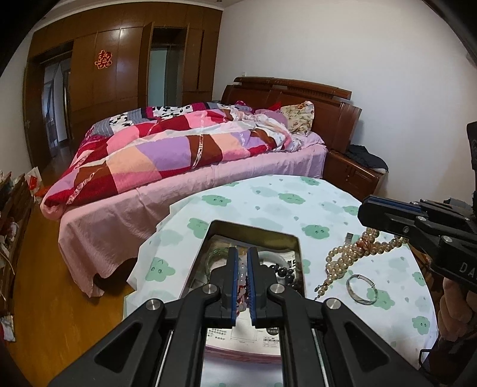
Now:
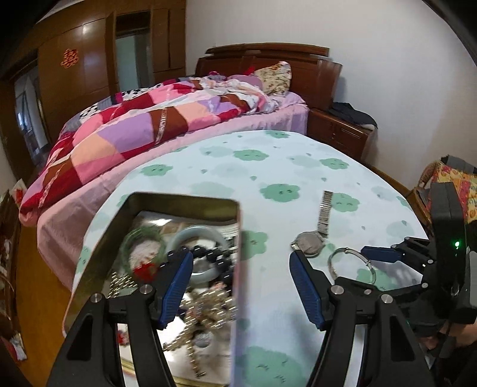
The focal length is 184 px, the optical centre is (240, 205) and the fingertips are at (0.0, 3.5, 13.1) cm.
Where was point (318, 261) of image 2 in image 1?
[341, 281]
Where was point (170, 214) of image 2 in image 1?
[237, 239]
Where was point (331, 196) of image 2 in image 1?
[351, 236]
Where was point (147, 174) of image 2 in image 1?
[210, 203]
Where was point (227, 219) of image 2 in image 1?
[283, 248]
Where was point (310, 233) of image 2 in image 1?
[337, 262]
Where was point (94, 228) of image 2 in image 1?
[166, 242]
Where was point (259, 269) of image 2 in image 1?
[307, 284]
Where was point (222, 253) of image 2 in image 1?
[288, 271]
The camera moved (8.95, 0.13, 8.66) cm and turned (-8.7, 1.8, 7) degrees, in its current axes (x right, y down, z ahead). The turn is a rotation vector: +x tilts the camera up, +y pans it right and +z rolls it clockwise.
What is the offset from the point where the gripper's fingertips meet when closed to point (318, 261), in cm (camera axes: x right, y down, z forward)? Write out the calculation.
Match in image 1: (341, 281)
Lens distortion: too large to triangulate
Estimated depth ≈ 20.2 cm
Right of the camera ≈ 9.6 cm
Down from the camera ≈ 6.9 cm
Offset = (right, down, depth) - fingertips = (9.6, 6.9, 20.2) - (0.0, 3.5, 13.1) = (9.6, 3.4, 7.1) cm
Between the fingers? no
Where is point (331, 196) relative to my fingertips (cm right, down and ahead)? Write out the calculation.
Match in image 1: (351, 236)
Lens distortion: too large to triangulate
Estimated depth ≈ 26.3 cm
Right of the camera ≈ 14.2 cm
Down from the camera ≈ -1.4 cm
Offset = (right, down, depth) - fingertips = (14.2, -1.4, 26.3) - (0.0, 3.5, 13.1) = (14.2, -4.9, 13.2) cm
Between the fingers? no
